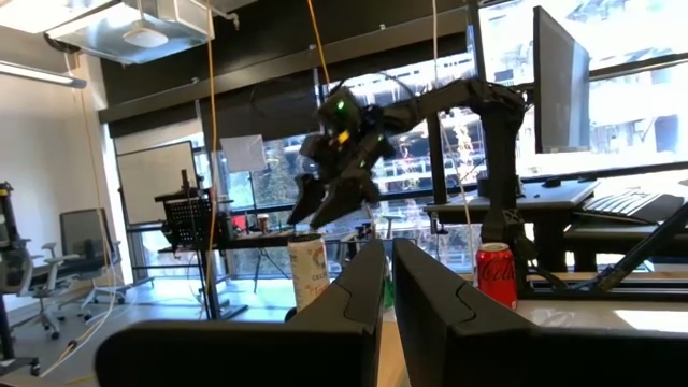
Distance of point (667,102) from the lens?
2.68 meters.

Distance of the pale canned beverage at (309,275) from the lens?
0.52 meters.

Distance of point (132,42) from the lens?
3.28 meters.

